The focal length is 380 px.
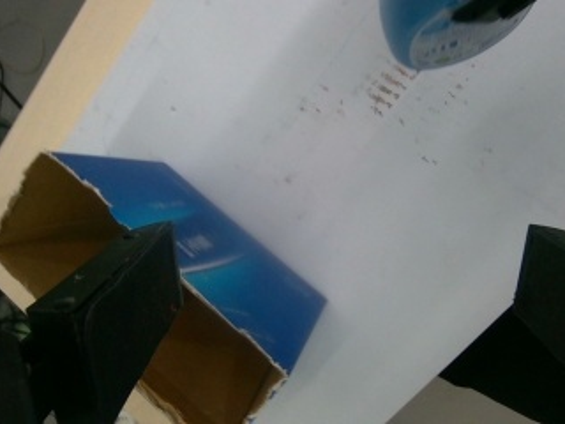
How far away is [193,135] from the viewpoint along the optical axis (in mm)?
442

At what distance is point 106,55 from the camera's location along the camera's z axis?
46.6cm

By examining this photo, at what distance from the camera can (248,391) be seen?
365mm

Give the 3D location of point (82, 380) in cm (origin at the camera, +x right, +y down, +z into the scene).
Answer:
(-3.2, 2.7, 6.3)

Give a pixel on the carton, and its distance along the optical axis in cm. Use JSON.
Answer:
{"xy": [232, 278], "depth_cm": 32.3}

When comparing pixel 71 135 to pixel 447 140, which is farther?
pixel 71 135

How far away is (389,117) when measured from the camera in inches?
15.10

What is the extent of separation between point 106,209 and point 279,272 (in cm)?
20.2

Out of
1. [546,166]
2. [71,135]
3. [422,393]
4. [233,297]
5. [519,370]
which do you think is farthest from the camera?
[422,393]

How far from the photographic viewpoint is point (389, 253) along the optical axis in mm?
398

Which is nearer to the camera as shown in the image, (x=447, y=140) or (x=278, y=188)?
(x=447, y=140)

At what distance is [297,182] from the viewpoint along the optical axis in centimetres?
41.5

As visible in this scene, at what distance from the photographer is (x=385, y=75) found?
0.38 metres

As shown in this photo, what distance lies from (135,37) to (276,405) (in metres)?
0.46

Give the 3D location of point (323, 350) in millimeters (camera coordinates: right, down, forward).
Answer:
(47, 156, 428)

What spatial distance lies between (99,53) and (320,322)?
1.339ft

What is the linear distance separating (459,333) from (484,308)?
3.7cm

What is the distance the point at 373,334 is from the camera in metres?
0.41
